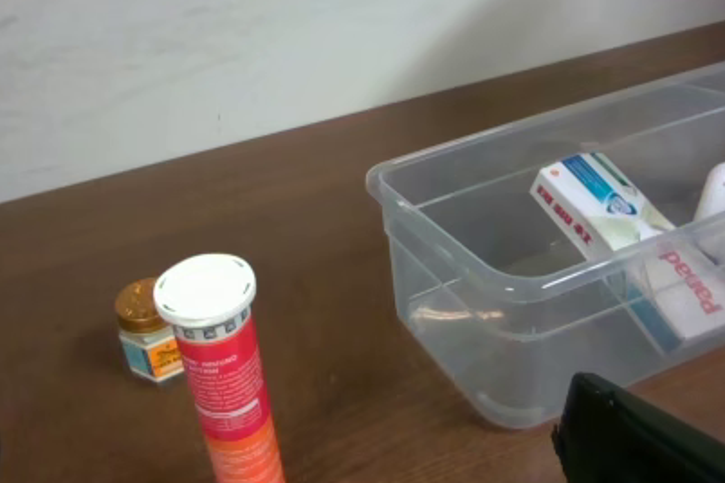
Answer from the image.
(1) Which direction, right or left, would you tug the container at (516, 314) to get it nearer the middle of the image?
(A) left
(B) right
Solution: (A)
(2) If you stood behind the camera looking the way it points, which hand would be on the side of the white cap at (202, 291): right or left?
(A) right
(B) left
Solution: (B)
